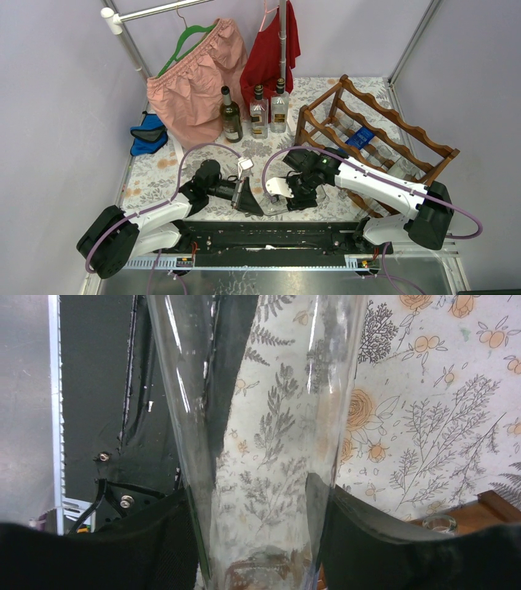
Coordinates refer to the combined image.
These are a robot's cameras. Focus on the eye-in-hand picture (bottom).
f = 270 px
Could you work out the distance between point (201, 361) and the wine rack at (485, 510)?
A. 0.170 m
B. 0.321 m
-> B. 0.321 m
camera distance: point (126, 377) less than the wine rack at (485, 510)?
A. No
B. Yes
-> B. Yes
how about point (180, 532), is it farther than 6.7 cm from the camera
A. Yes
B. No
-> A. Yes
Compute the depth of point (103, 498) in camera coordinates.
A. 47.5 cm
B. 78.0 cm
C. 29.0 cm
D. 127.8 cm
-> C. 29.0 cm
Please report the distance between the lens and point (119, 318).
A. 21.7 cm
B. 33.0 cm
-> A. 21.7 cm
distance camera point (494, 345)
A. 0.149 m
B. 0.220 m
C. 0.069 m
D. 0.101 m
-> B. 0.220 m
